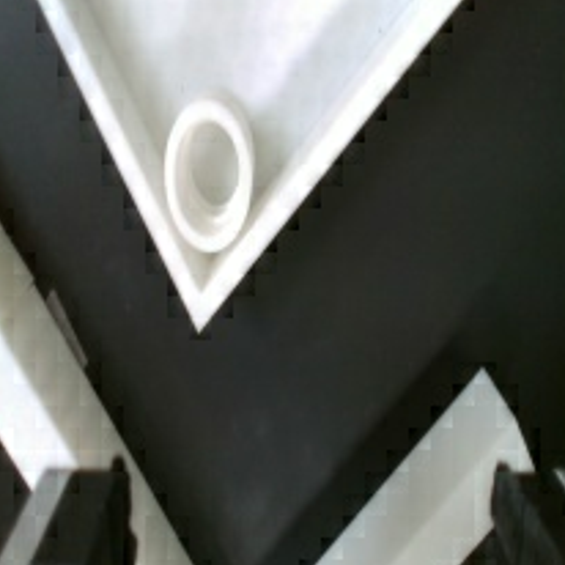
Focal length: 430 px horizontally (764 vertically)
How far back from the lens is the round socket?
About 189 millimetres.
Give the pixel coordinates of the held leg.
Can't see any held leg.
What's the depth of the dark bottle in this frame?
Can't see any dark bottle.
